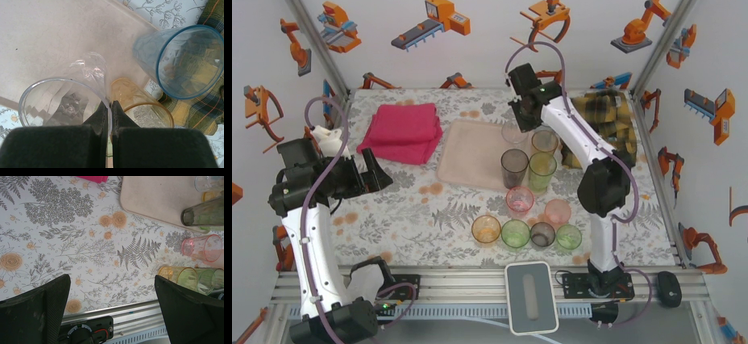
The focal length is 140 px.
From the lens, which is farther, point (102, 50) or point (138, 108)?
point (138, 108)

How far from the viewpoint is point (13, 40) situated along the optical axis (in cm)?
25.0

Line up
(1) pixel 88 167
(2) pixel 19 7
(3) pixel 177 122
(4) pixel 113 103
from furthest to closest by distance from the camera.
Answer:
(3) pixel 177 122 → (2) pixel 19 7 → (4) pixel 113 103 → (1) pixel 88 167

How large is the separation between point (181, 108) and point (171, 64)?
0.320ft

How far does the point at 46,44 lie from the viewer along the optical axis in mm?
259

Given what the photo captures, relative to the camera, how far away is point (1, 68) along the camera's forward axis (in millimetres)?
264

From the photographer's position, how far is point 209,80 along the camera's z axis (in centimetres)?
17.2

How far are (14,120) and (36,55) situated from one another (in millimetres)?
153

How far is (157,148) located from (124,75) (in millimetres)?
268

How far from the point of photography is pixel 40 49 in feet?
0.855

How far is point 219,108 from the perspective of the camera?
321 mm

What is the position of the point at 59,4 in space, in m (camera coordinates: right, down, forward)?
(-0.089, -0.134, 0.241)

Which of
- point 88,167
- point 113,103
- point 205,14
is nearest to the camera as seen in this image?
point 88,167

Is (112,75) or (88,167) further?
(112,75)

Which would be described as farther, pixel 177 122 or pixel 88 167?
pixel 177 122

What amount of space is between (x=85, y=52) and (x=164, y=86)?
16.6 centimetres

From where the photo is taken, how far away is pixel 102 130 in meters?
0.073

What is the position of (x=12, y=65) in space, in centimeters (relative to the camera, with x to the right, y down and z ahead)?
(-18.4, -3.3, 26.4)

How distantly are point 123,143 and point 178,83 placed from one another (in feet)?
0.634

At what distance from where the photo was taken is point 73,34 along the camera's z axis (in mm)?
259

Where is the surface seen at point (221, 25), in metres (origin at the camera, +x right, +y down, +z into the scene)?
(0.197, -0.104, 0.254)

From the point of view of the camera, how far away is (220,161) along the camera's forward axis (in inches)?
17.04

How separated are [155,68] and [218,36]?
0.239 feet
